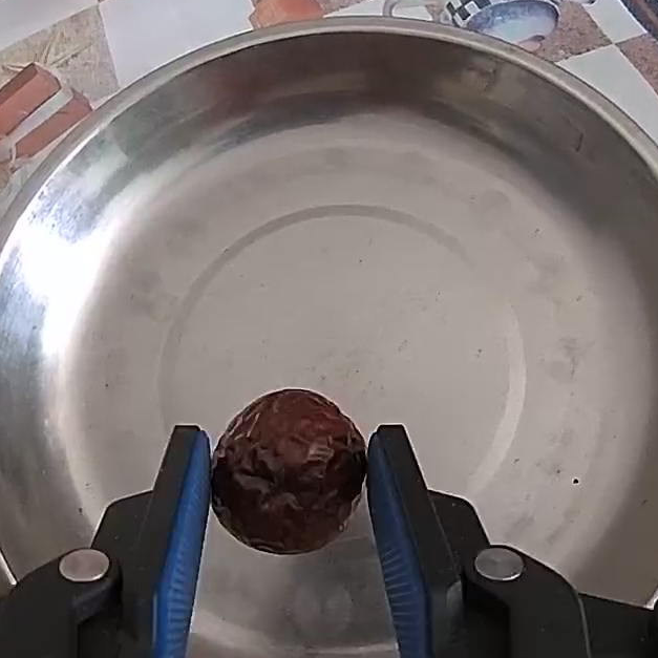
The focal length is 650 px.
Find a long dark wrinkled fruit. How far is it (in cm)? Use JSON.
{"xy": [287, 479], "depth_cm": 11.4}
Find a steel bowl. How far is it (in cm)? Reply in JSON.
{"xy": [416, 224], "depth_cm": 21.0}
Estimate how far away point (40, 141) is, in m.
0.255
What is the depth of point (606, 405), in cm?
17.1
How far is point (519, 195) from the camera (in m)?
0.203
